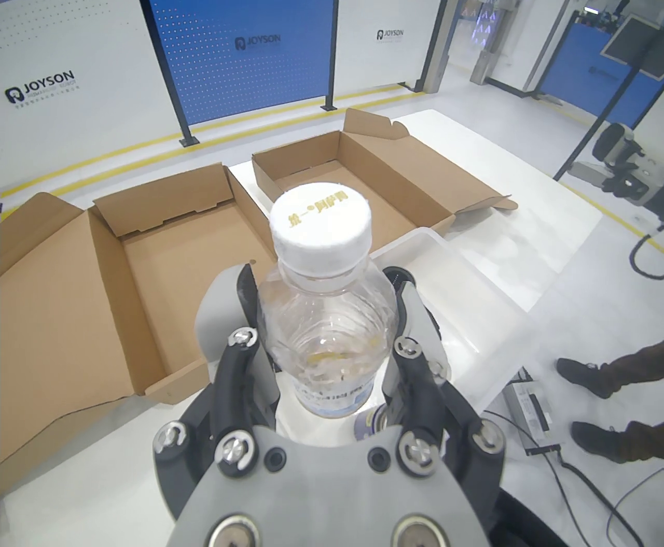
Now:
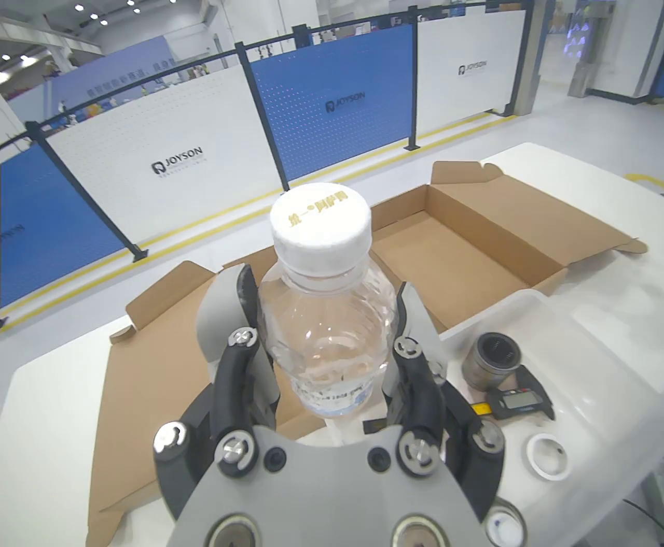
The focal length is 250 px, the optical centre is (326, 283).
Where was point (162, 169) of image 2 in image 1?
[19, 96]
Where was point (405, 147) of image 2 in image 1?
[322, 106]
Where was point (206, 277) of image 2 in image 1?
[71, 214]
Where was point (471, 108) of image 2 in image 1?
[386, 77]
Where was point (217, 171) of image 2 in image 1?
[94, 102]
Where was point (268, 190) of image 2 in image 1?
[163, 134]
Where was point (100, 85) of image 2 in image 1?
out of view
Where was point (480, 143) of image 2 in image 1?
[391, 112]
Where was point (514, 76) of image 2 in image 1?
[426, 52]
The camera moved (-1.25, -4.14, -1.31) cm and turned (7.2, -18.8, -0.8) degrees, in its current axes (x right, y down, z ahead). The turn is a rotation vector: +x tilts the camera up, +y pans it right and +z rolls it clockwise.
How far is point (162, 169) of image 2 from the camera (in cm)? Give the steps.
Match in image 1: (19, 96)
Lens distortion: too large to triangulate
Depth by eye ~ 190.3 cm
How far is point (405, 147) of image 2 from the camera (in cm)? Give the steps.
Match in image 1: (322, 106)
Lens distortion: small
Without the rotation = (322, 106) rotated by (-7.2, 18.8, 0.8) degrees = (406, 143)
Shift in y = 143 - 147 = -4 px, too small to triangulate
Depth by eye ~ 265.9 cm
